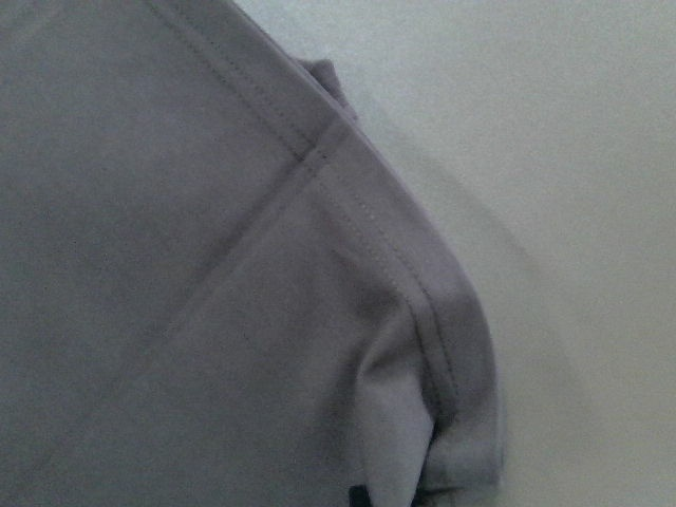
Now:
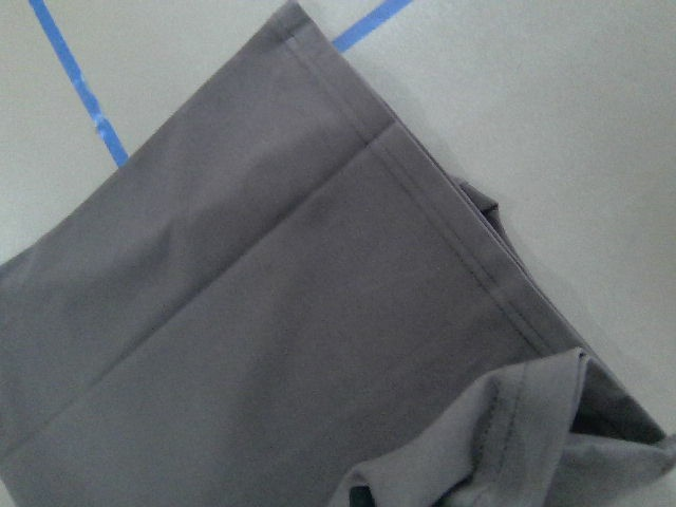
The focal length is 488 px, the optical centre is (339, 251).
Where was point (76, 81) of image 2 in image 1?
out of view
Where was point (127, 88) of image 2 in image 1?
out of view
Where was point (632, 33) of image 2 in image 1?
out of view
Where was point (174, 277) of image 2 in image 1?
out of view
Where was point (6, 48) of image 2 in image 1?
out of view
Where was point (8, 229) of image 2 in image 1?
out of view
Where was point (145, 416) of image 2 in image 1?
out of view
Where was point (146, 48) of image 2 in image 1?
out of view
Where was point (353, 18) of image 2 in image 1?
out of view
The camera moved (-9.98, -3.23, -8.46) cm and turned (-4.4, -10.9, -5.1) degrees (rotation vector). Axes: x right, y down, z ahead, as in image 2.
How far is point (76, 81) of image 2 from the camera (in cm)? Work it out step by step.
In image 1: out of view, so can't triangulate
Depth: about 33.0 cm
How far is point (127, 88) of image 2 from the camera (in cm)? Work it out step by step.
In image 1: out of view, so can't triangulate
Depth: about 31.9 cm
